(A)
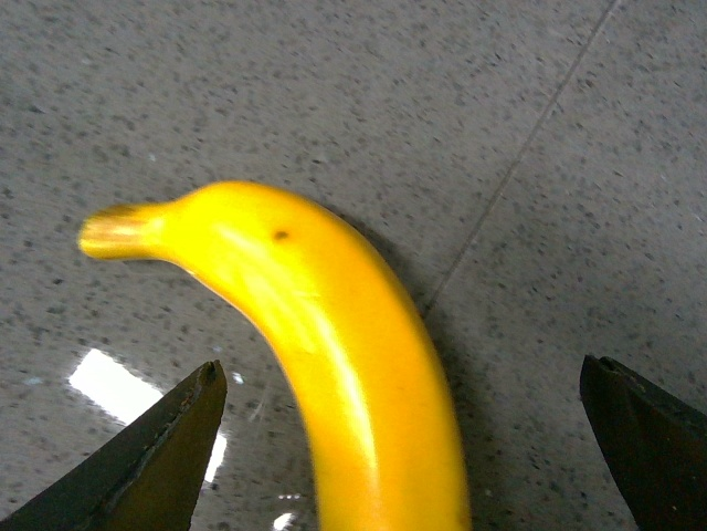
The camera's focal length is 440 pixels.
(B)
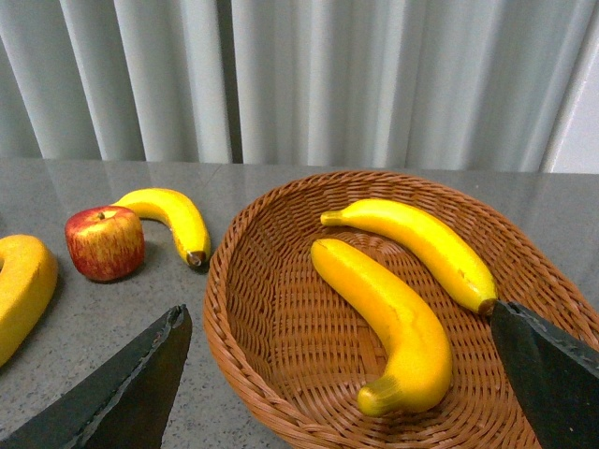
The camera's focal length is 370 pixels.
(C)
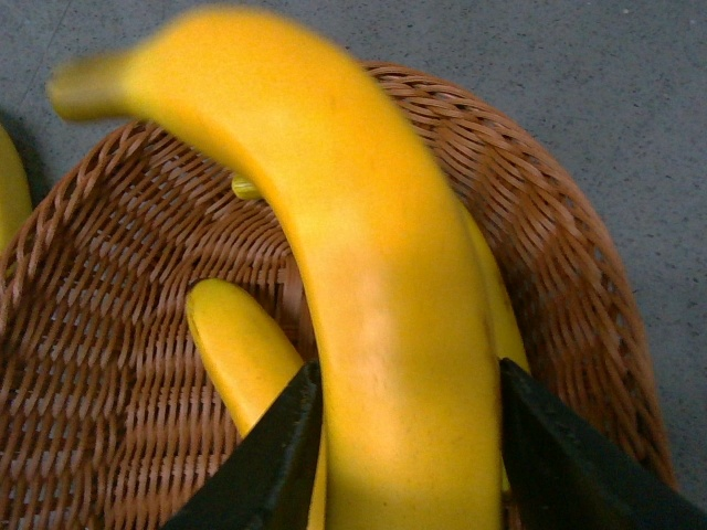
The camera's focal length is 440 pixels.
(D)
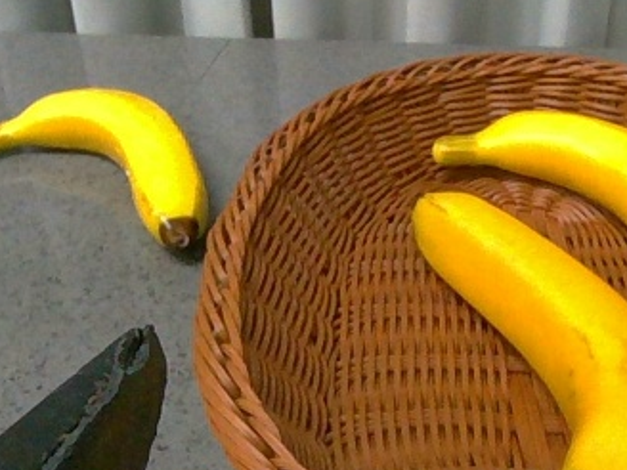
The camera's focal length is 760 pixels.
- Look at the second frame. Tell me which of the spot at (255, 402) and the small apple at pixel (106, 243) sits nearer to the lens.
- The spot at (255, 402) is nearer the lens.
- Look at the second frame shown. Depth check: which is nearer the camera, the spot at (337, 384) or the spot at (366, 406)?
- The spot at (366, 406) is closer.
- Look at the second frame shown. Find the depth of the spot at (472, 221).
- About 36.7 cm.
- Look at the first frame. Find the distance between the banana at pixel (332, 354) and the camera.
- Approximately 10.4 cm.
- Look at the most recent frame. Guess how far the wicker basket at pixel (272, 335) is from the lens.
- Close to 27.4 cm.
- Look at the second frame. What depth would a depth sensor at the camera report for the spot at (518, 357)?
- Looks like 8.8 cm.
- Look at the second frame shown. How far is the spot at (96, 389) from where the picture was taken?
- Depth: 6.9 cm.
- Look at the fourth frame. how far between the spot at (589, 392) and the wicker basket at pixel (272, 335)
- About 10.8 cm apart.
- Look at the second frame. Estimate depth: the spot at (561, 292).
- About 25.9 cm.
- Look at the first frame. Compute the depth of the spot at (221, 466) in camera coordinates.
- Maybe 13.4 cm.
